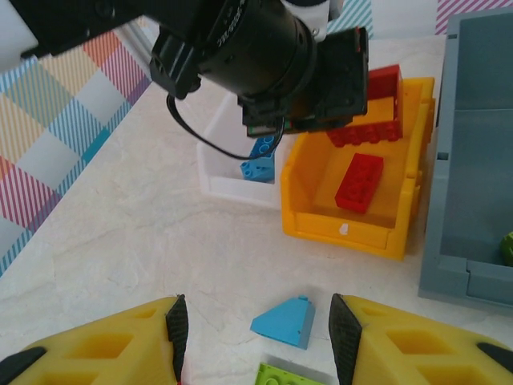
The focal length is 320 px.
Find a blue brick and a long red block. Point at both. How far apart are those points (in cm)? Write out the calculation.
Blue brick: pixel (287, 324), depth ~ 28.0 cm
Long red block: pixel (358, 186), depth ~ 33.7 cm
Difference across the image ~ 14.9 cm
Depth difference = 33.7 - 28.0 = 5.7 cm
Total distance = sqrt(difference across the image**2 + depth difference**2) = sqrt(14.9**2 + 5.7**2) = 16.0 cm
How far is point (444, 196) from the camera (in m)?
0.22
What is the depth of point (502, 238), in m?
0.27
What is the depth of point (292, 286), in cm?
33.0
